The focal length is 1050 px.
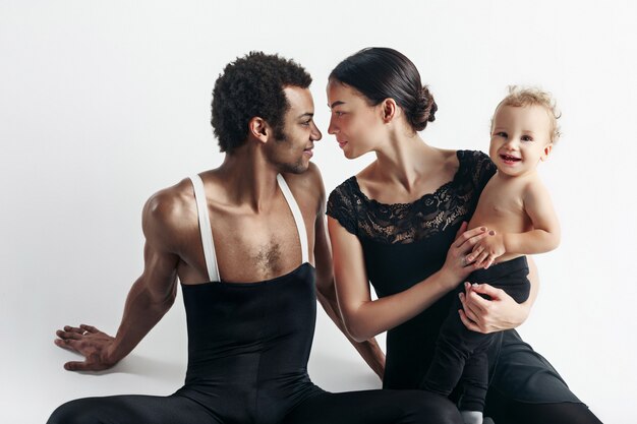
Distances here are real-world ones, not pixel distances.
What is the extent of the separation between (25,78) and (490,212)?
8.08 ft

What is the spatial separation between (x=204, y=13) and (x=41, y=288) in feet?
4.96

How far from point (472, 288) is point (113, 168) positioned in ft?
6.74

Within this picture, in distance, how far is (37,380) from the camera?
4207 mm

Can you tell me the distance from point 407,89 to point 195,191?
2.51 feet

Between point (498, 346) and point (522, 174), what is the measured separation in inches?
26.0

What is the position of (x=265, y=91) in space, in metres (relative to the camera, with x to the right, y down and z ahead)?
(-0.17, -0.39, 3.39)

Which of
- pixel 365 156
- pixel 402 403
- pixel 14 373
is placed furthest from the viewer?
pixel 365 156

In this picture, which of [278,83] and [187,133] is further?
[187,133]

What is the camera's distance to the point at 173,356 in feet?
14.6

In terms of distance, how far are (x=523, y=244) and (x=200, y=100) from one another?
2.17 meters

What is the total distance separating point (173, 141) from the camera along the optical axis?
4.84 meters

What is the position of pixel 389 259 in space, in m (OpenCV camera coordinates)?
(0.24, 0.16, 3.51)

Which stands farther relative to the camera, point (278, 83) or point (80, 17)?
point (80, 17)

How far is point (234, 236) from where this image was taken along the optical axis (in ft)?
11.4

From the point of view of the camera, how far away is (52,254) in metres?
4.69

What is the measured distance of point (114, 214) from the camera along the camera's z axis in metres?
4.76

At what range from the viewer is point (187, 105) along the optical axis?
4918 millimetres

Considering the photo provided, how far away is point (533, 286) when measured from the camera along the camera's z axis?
3.62m

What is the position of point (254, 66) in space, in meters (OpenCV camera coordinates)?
(-0.21, -0.47, 3.42)

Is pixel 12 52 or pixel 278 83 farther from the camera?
pixel 12 52

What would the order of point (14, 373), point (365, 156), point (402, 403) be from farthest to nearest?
point (365, 156)
point (14, 373)
point (402, 403)

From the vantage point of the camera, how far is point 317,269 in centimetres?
393
